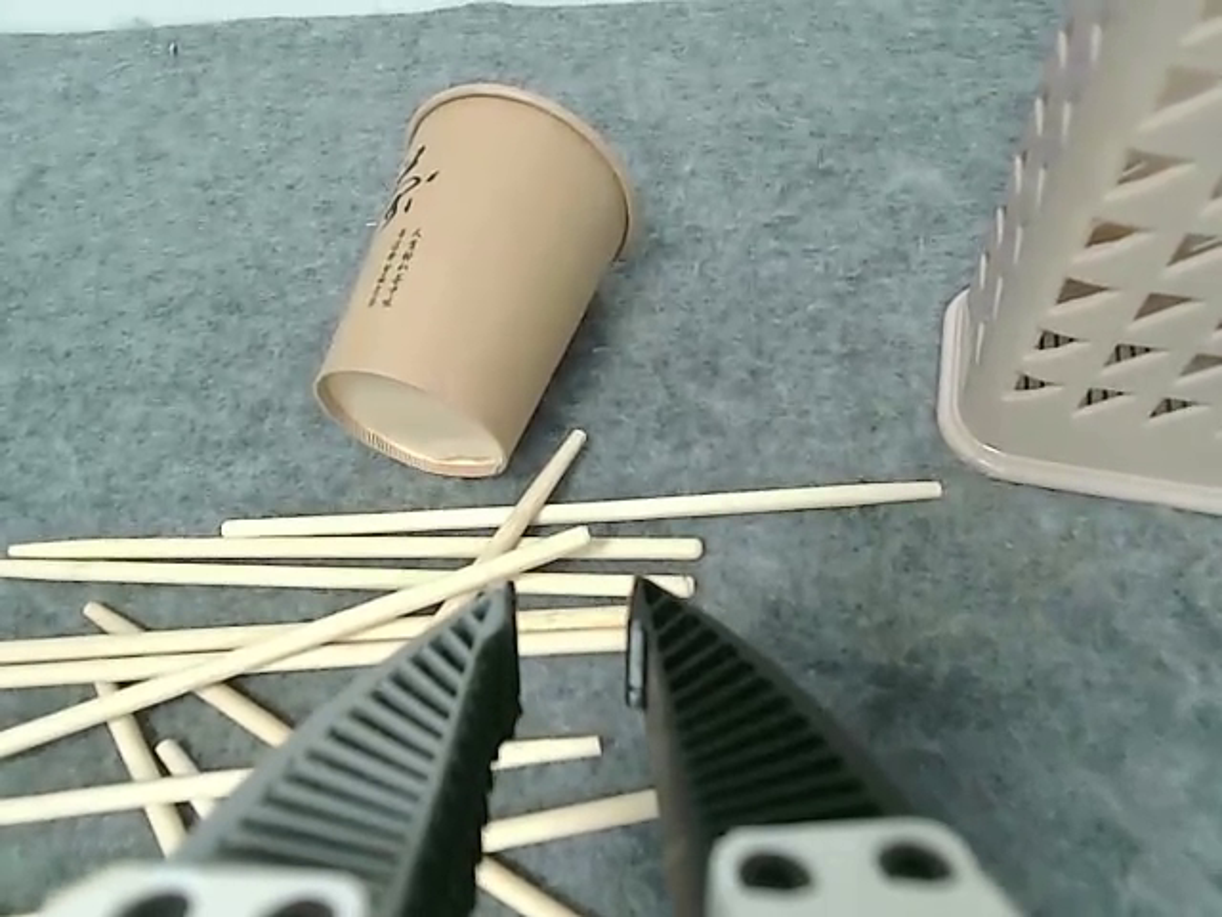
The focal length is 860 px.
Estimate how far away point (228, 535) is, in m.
0.230
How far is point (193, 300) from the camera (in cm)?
28.7
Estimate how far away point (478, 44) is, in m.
0.356
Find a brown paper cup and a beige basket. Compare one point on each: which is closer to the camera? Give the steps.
Brown paper cup: at (506, 218), depth ≈ 20.9 cm
Beige basket: at (1079, 383), depth ≈ 18.4 cm
Comparison: 18.4 < 20.9
Closer to the camera: beige basket
